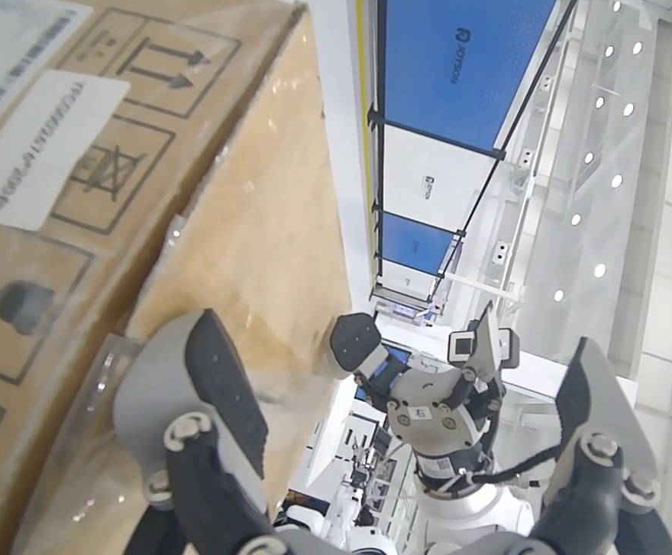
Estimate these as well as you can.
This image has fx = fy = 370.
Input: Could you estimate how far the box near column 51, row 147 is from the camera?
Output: Estimated at 4.3 inches.
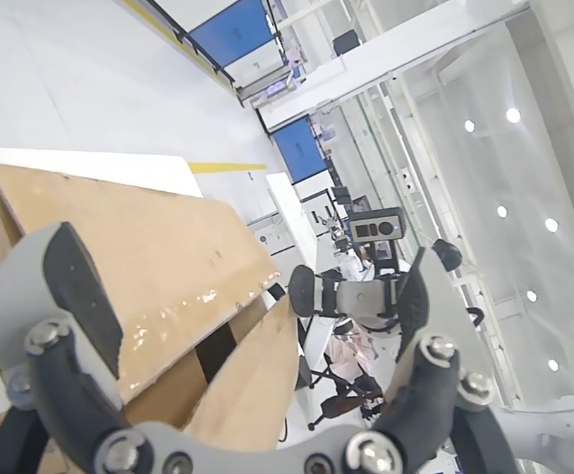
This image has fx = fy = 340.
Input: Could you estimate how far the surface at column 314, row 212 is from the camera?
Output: Estimated at 128.0 inches.
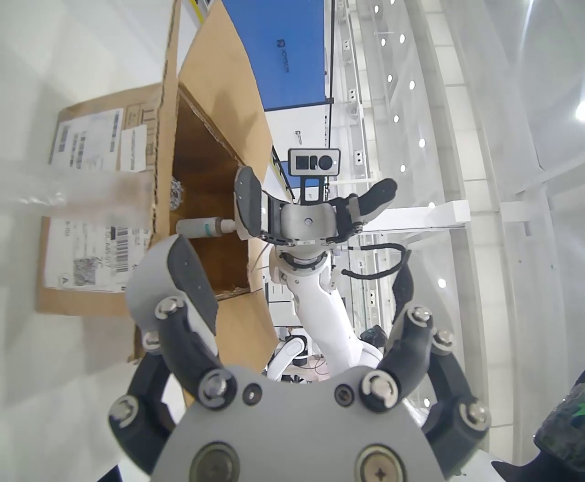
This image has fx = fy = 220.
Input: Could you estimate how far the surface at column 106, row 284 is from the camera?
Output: Estimated at 8.0 inches.
